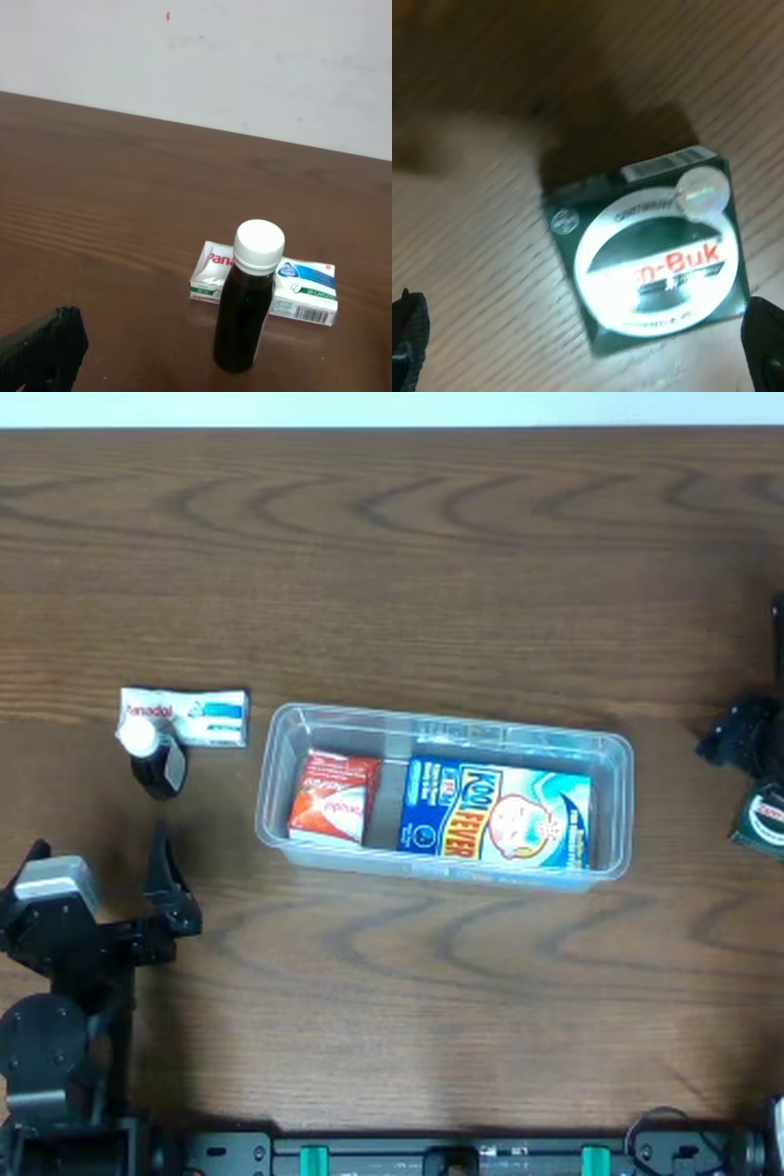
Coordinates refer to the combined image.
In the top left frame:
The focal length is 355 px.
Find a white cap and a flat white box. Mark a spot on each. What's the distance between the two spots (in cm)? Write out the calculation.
White cap: pixel (259, 244), depth ≈ 20.6 cm
Flat white box: pixel (302, 293), depth ≈ 28.4 cm
Difference across the image ≈ 6.2 cm
Depth difference = 28.4 − 20.6 = 7.8 cm
Distance = √(difference across the image² + depth difference²) = √(6.2² + 7.8²) = 10.0 cm
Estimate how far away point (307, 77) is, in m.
0.559
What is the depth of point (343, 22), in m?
0.511
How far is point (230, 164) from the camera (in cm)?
52.0
